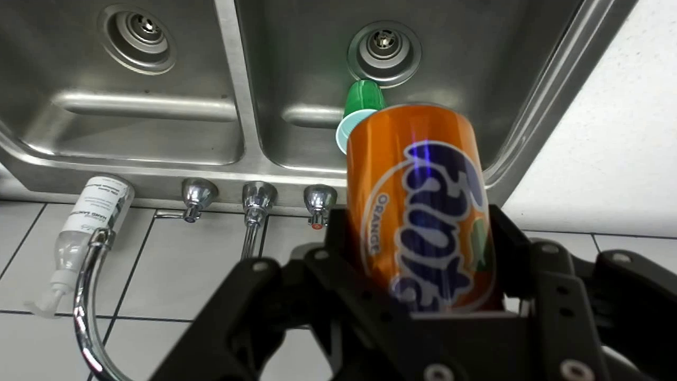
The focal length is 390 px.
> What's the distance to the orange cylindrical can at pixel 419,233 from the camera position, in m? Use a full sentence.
Relative to the camera, the orange cylindrical can at pixel 419,233 sits at a depth of 0.128 meters.
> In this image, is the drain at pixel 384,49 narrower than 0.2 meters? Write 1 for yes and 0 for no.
1
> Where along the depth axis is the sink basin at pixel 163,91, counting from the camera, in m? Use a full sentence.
The sink basin at pixel 163,91 appears at a camera distance of 0.652 meters.
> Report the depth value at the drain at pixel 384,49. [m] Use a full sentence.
Relative to the camera, the drain at pixel 384,49 sits at a depth of 0.637 meters.
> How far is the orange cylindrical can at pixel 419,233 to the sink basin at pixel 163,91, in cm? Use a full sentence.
The Euclidean distance from the orange cylindrical can at pixel 419,233 to the sink basin at pixel 163,91 measures 64.2 centimeters.
